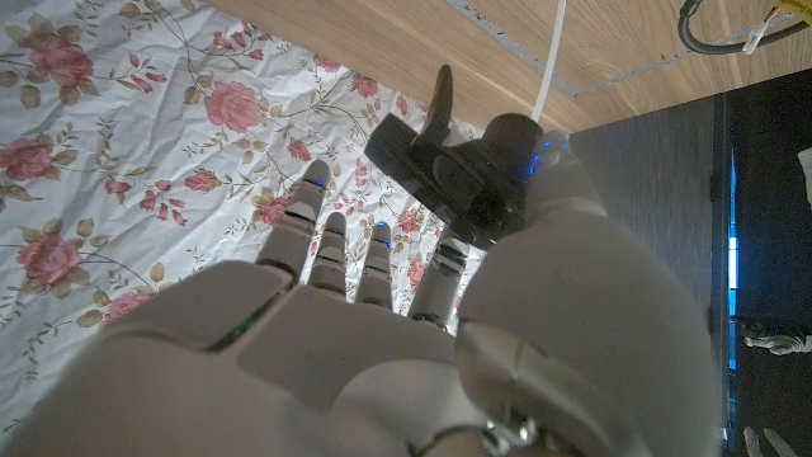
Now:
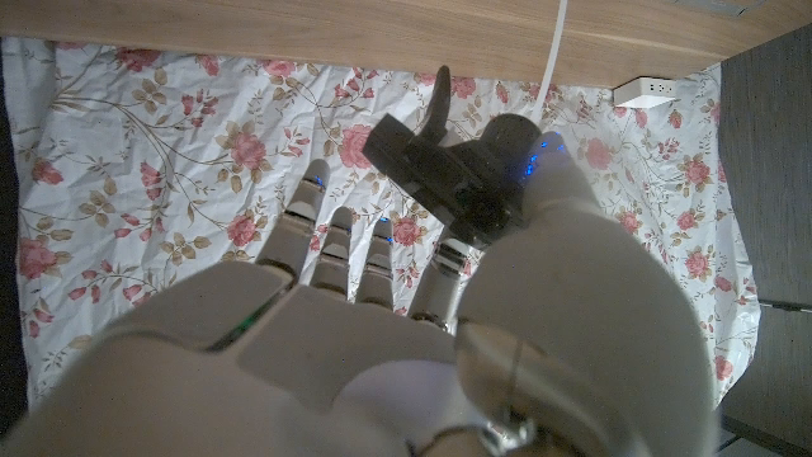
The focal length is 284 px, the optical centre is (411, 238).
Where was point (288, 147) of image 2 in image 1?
[131, 77]
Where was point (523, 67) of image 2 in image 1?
[420, 85]
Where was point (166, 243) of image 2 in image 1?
out of view
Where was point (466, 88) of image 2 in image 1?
[368, 88]
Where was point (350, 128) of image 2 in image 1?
[226, 83]
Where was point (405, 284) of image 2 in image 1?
hidden
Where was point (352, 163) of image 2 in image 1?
[221, 121]
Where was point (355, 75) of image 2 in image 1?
[244, 31]
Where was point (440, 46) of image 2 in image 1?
[345, 34]
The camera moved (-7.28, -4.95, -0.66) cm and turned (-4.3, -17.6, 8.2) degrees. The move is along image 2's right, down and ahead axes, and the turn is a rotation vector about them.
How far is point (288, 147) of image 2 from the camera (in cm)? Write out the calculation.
In image 1: (131, 77)
Lens distortion: small, but non-square pixels can throw off triangulation
Estimated depth ≈ 51.1 cm
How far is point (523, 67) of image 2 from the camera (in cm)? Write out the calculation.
In image 1: (420, 85)
Lens distortion: small, but non-square pixels can throw off triangulation
Estimated depth ≈ 61.2 cm
